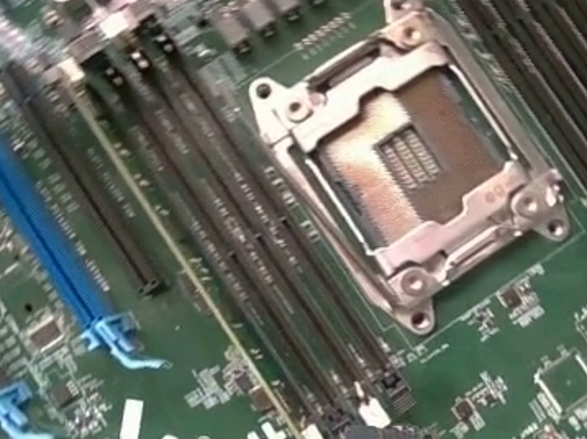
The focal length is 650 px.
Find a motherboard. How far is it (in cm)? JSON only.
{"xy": [212, 187], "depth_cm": 21.8}
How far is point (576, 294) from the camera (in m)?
0.22
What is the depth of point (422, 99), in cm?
22.0
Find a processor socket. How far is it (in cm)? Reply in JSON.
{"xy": [397, 143], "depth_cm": 22.0}
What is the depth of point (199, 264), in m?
0.22
